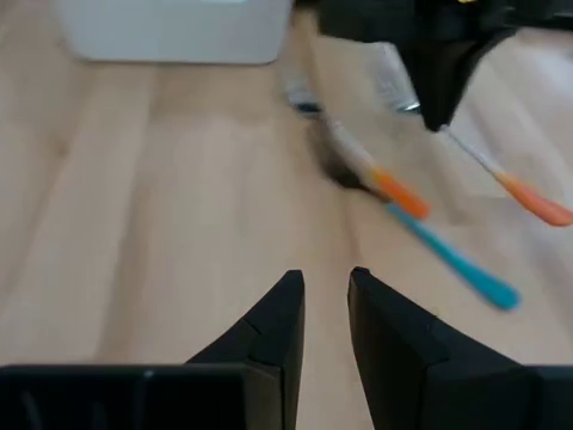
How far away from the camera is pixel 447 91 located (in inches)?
10.56

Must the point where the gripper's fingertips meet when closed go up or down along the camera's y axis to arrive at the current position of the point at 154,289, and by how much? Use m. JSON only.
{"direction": "down", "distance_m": 0.020}

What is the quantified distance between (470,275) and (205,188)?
175 millimetres

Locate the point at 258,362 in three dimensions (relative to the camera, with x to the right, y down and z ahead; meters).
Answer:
(-0.004, 0.022, 0.059)

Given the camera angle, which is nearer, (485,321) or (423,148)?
(485,321)

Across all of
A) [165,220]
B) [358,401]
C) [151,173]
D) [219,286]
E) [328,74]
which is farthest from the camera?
[328,74]

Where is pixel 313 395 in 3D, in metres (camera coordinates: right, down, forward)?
(0.013, 0.084, 0.179)

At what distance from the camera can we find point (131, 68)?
329 millimetres

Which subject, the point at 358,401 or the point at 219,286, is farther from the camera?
the point at 219,286

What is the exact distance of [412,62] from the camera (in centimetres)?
26.2

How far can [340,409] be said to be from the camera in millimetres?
177

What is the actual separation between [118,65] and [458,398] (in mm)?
357

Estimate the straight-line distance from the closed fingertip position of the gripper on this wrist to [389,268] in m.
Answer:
0.133

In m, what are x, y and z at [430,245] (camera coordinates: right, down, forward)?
(0.092, 0.020, 0.246)

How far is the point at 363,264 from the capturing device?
231mm

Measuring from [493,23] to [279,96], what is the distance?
16.5 cm

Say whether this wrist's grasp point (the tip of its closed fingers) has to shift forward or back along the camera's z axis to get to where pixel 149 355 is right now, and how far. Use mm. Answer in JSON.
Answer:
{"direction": "forward", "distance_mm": 73}

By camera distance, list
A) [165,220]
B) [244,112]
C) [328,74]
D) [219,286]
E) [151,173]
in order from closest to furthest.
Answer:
[219,286]
[165,220]
[151,173]
[244,112]
[328,74]

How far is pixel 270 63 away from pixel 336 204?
0.577 ft

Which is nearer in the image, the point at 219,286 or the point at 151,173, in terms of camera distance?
the point at 219,286

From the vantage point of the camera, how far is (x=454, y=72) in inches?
10.28

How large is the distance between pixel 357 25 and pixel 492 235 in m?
0.162

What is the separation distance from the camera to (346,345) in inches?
7.76

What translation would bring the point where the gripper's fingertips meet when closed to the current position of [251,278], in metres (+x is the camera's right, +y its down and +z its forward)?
(-0.032, 0.016, 0.106)

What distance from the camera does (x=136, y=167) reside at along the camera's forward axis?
0.257 m

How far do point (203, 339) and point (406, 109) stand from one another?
263mm

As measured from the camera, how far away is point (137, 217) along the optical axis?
0.758ft
